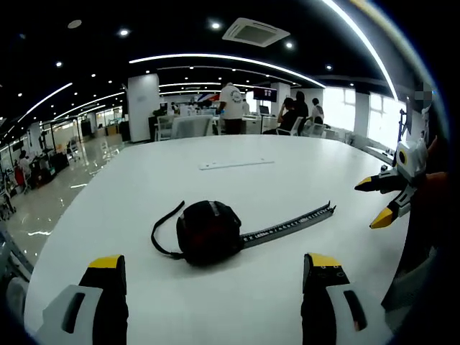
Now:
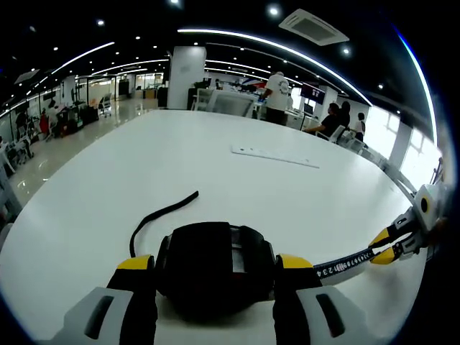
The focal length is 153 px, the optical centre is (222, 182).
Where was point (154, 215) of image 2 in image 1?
[159, 222]
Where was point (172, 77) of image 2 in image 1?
[131, 109]
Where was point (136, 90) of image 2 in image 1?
[98, 128]
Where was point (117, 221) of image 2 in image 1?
[135, 232]
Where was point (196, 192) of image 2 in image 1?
[183, 201]
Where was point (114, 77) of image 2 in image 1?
[75, 119]
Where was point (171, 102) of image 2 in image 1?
[134, 134]
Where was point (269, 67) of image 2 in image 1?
[219, 78]
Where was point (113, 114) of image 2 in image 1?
[82, 157]
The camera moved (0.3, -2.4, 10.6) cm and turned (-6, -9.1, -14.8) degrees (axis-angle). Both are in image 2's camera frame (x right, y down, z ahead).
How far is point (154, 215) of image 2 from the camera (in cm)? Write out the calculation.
Match in image 1: (159, 222)
Lens distortion: too large to triangulate
Depth by eye ≈ 18.2 cm
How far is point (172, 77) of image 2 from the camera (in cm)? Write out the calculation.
Match in image 1: (131, 109)
Lens distortion: too large to triangulate
Depth by eye ≈ 422.2 cm
